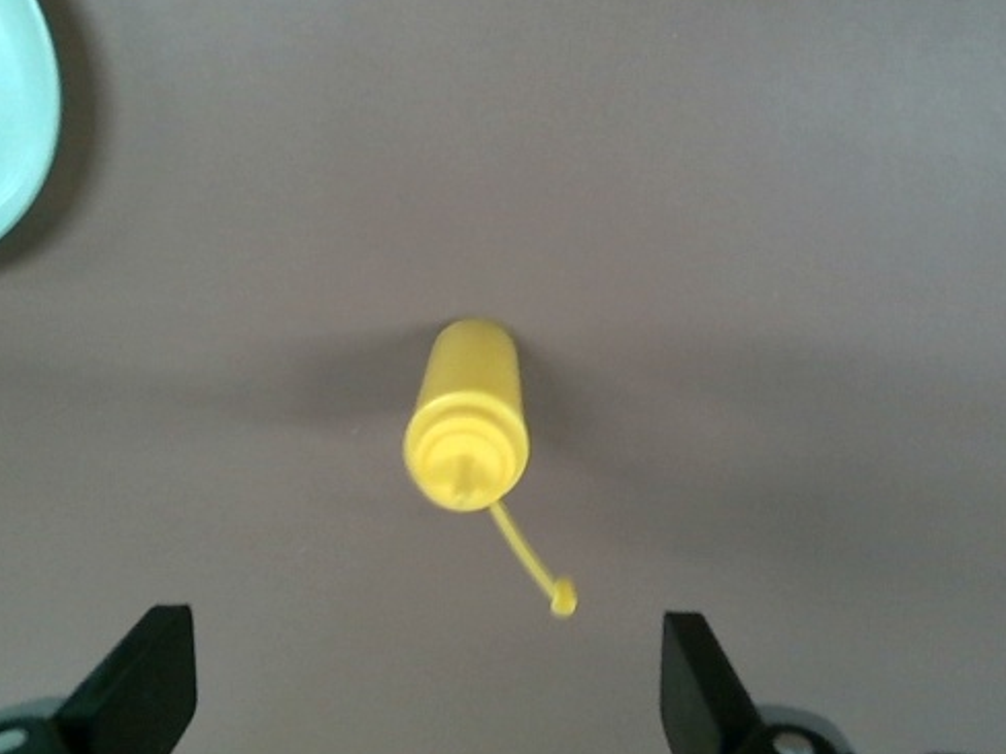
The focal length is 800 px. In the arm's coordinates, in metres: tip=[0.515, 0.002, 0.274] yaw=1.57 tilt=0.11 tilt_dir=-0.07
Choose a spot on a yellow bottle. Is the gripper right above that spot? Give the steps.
Yellow bottle: at (468, 408)
Spot straight below the gripper: (457, 415)
Offset right in the image ≈ 0.004 m
Offset up in the image ≈ 0.001 m
Image right, in the arm's axes = (cos(yaw), sin(yaw)) = (cos(1.57), sin(1.57)) = (0.001, 1.000)
Image up, in the arm's axes = (-sin(yaw), cos(yaw)) = (-1.000, 0.001)
Move = offset right * image right + offset up * image up = 0.004 * (0.001, 1.000) + 0.001 * (-1.000, 0.001) = (-0.001, 0.004) m
Goal = tip + move = (0.515, 0.002) + (-0.001, 0.004) = (0.514, 0.006) m
Distance to move = sqrt((-0.001)^2 + 0.004^2) = 0.004 m
Lined up (within 0.02 m)? 0.004 < 0.02, so yes
